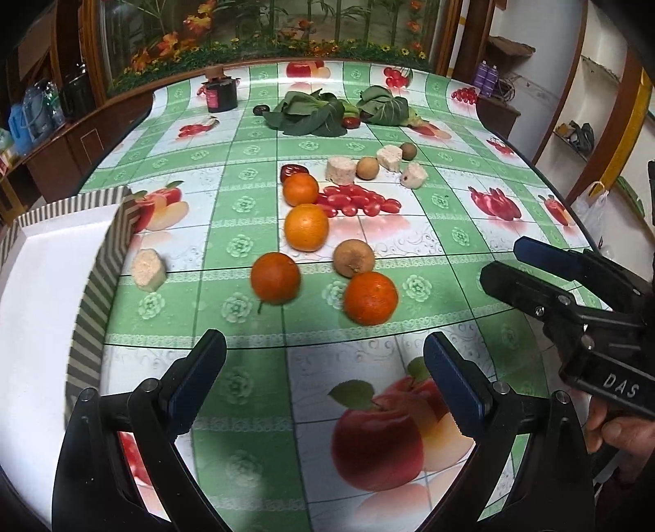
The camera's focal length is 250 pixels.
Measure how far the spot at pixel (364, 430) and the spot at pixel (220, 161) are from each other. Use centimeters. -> The spot at pixel (364, 430) and the spot at pixel (220, 161) sit about 28.7 centimeters from each other.
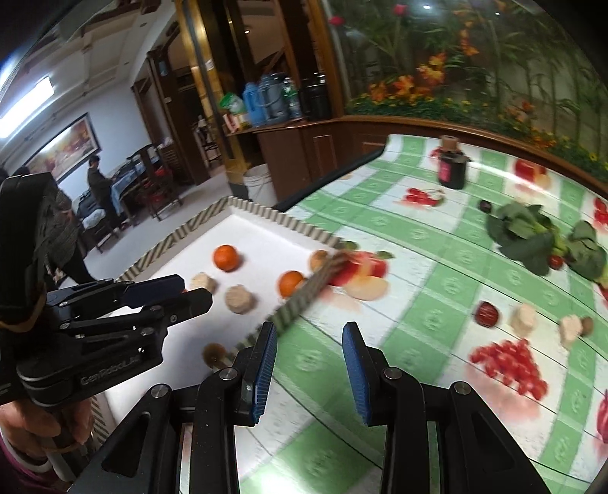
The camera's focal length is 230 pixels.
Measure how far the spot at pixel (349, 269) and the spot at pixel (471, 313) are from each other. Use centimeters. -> The spot at pixel (349, 269) and the spot at pixel (471, 313) sit about 13.9 centimeters from each other.
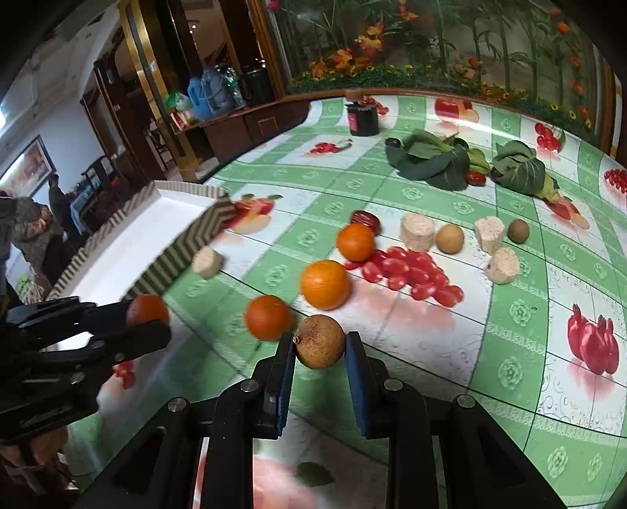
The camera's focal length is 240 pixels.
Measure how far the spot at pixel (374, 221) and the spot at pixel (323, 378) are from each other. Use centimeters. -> The spot at pixel (374, 221) and the spot at pixel (323, 378) sit about 13.1 centimeters from each other.
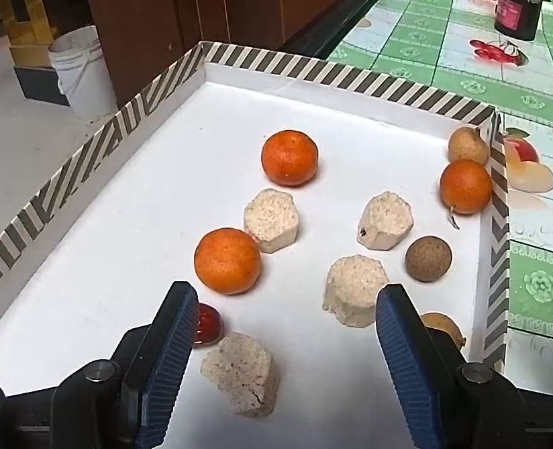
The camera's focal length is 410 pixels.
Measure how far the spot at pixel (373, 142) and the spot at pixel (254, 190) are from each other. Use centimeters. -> The spot at pixel (373, 142) and the spot at pixel (254, 190) sit about 8.9 centimeters from each other.
